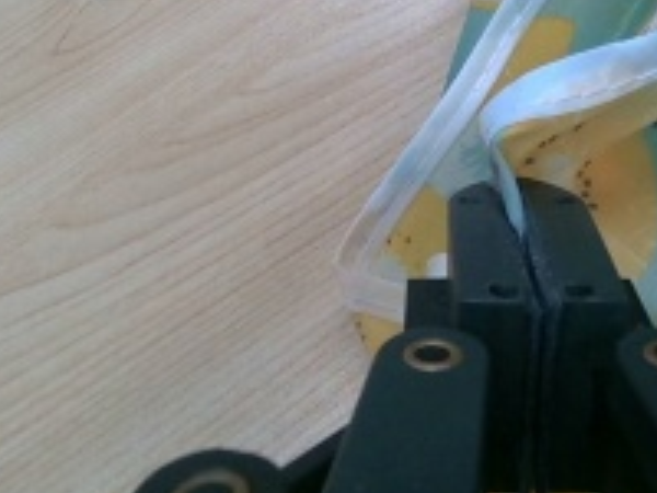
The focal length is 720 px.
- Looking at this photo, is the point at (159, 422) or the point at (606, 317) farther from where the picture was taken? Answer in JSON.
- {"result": "point at (159, 422)"}
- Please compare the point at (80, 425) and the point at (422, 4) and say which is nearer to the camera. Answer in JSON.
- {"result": "point at (80, 425)"}
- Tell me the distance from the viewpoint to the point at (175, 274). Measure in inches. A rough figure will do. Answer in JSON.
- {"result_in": 6}
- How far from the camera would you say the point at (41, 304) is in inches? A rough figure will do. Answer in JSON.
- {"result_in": 7}
